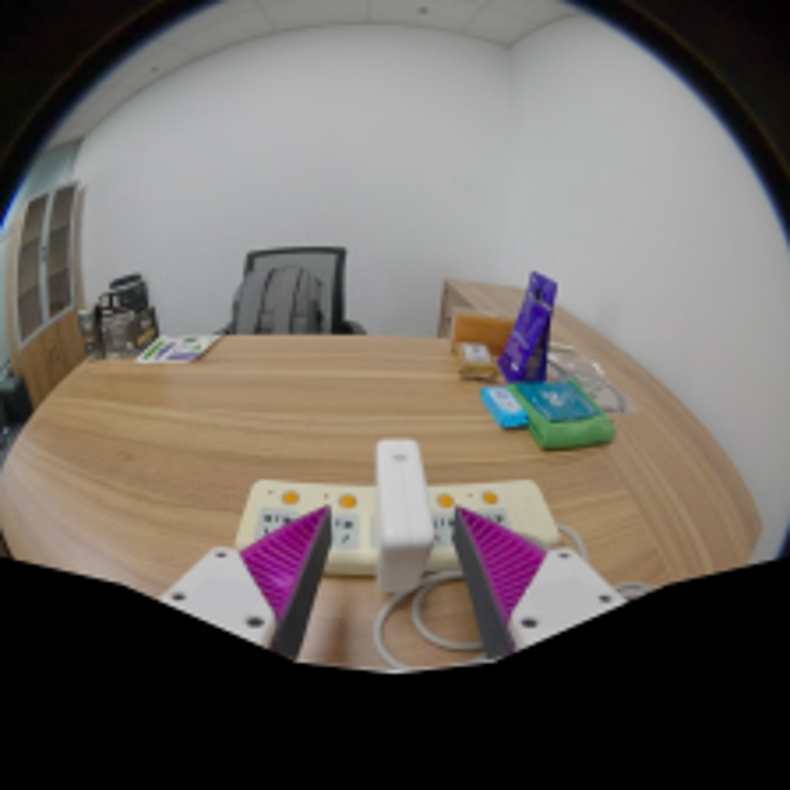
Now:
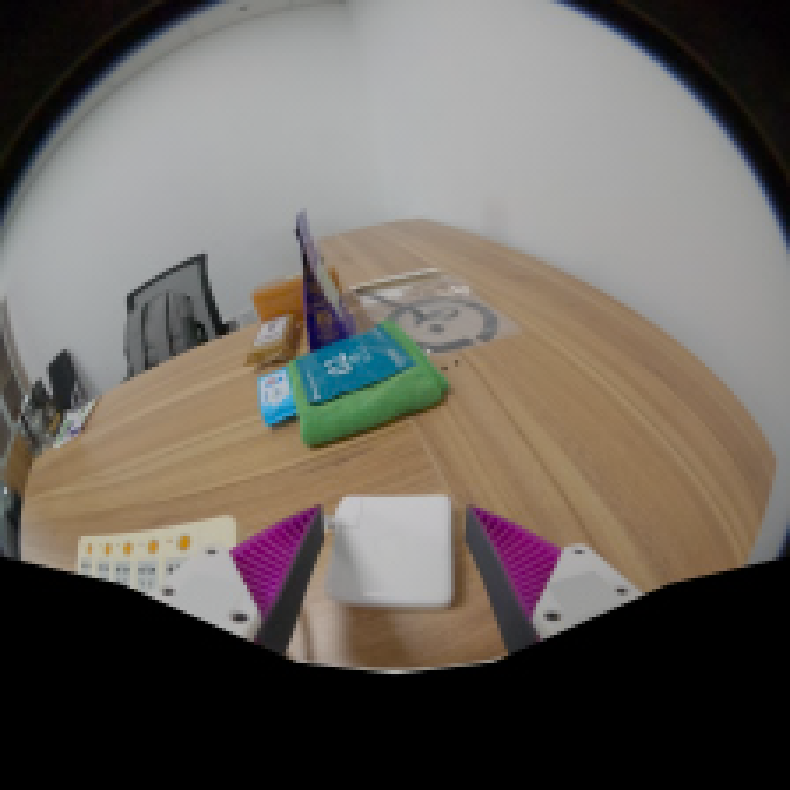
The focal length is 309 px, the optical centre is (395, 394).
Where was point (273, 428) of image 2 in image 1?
[505, 429]
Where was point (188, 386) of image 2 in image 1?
[381, 368]
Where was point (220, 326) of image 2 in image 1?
[340, 321]
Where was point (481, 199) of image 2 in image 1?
[601, 297]
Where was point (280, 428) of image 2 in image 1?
[511, 431]
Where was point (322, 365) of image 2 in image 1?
[541, 395]
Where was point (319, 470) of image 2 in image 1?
[553, 466]
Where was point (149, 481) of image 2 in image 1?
[366, 441]
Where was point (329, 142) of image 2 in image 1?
[470, 191]
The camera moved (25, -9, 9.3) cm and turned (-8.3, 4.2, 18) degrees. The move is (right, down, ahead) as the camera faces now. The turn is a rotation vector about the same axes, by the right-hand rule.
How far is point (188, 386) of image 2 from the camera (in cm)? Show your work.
Match in image 1: (381, 368)
Lens distortion: too large to triangulate
Depth ≈ 42.1 cm
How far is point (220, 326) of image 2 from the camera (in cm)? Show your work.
Match in image 1: (340, 321)
Lens distortion: too large to triangulate
Depth ≈ 98.0 cm
